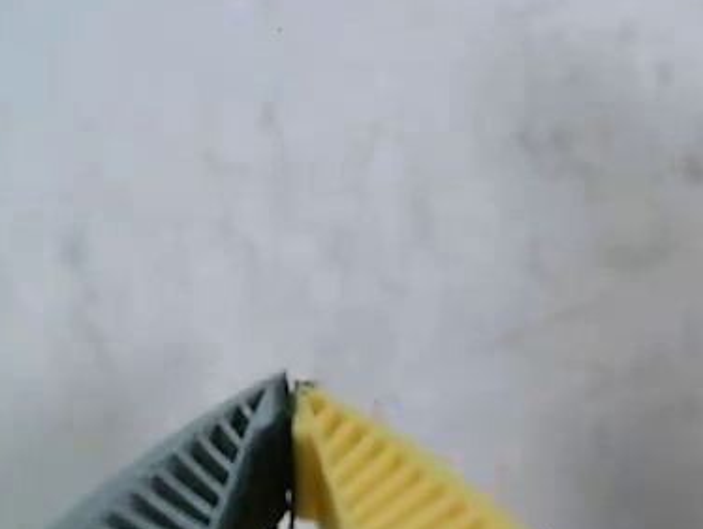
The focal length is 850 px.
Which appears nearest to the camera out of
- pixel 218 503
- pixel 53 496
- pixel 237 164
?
pixel 218 503

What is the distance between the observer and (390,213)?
20.5cm

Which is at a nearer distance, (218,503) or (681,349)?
(218,503)

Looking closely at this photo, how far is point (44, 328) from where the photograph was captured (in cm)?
19.2

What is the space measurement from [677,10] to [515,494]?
14.3 centimetres

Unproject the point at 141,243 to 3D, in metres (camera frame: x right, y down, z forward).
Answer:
(-0.050, -0.005, 0.201)

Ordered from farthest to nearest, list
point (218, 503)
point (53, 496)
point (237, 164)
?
point (237, 164), point (53, 496), point (218, 503)

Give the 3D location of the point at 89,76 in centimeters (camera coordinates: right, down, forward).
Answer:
(-7.0, -5.0, 22.5)

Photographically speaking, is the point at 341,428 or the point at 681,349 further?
the point at 681,349

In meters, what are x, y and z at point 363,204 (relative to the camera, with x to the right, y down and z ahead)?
(0.003, -0.015, 0.206)

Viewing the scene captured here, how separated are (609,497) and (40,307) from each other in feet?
0.427

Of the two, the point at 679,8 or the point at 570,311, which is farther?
the point at 679,8

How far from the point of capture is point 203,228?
20.3 centimetres

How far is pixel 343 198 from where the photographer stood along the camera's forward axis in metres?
0.207

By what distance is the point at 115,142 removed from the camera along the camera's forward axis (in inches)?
8.46

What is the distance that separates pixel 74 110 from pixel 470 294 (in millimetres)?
113

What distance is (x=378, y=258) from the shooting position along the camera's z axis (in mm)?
200

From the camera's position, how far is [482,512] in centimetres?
10.1

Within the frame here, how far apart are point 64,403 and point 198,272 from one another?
1.60 inches

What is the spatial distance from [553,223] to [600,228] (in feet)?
0.036

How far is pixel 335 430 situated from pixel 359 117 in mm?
117

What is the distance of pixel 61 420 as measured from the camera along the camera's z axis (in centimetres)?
18.2

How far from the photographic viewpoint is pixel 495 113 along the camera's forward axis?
0.717ft
